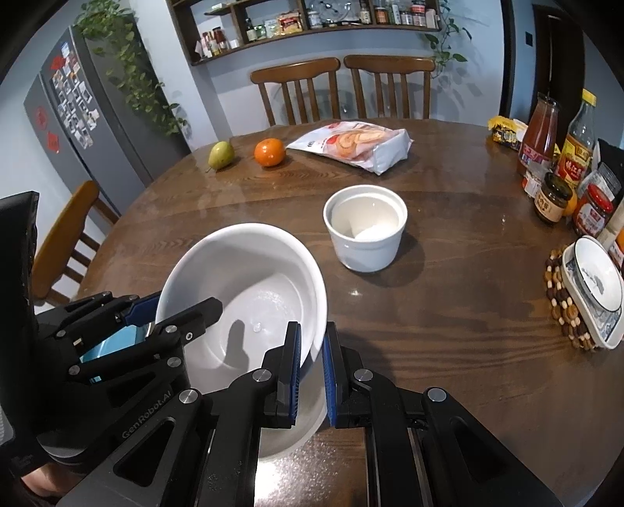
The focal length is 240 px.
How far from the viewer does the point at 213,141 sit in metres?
1.247

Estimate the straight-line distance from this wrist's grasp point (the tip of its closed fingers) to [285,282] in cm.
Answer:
4.8

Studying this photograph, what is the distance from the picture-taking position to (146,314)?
135 millimetres

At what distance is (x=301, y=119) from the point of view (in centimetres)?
106.5

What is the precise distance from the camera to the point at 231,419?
0.186 ft

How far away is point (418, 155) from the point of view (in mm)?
385

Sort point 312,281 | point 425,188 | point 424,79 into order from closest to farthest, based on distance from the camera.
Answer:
1. point 312,281
2. point 425,188
3. point 424,79

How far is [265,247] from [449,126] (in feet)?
1.963

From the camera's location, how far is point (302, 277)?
0.478ft

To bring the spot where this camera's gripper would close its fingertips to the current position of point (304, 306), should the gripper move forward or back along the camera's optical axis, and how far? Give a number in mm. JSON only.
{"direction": "forward", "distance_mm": 25}

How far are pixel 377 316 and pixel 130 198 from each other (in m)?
1.483

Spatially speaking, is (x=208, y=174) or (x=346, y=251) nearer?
(x=346, y=251)

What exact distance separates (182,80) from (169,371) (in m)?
1.492

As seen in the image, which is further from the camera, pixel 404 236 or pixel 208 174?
pixel 208 174

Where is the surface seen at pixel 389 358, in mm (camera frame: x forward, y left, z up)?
(201, -72, -83)

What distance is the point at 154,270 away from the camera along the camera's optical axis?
331mm

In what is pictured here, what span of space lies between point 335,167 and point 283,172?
0.097 m

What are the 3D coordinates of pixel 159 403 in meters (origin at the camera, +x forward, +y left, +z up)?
(0.068, 0.058, -0.052)

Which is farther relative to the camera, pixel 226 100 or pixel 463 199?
pixel 226 100

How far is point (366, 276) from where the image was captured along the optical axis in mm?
257

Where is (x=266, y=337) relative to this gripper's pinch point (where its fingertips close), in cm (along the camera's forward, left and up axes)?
(2.9, 3.0, -1.1)

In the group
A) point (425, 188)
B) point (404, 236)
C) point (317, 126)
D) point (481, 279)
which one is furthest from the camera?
point (317, 126)

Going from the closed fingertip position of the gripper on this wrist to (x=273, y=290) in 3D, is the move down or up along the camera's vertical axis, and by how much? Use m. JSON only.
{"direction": "up", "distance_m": 0.020}

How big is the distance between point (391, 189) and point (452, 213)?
0.327 feet

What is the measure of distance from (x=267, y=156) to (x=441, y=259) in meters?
0.341

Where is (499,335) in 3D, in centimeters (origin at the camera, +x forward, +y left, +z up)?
(18.3, -19.3, -7.0)

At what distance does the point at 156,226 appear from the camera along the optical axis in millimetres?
406
